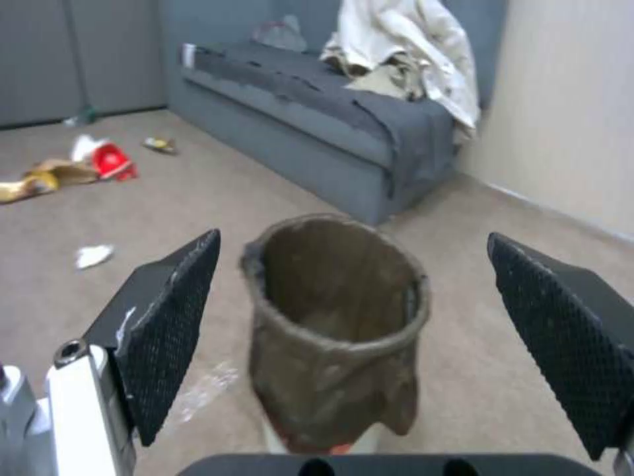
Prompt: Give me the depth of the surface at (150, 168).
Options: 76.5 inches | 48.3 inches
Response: 48.3 inches

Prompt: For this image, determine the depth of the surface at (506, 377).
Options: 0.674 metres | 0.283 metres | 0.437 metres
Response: 0.674 metres

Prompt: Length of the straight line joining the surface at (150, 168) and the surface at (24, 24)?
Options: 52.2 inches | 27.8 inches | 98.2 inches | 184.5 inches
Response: 27.8 inches

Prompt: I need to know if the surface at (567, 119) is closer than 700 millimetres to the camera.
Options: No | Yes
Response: No

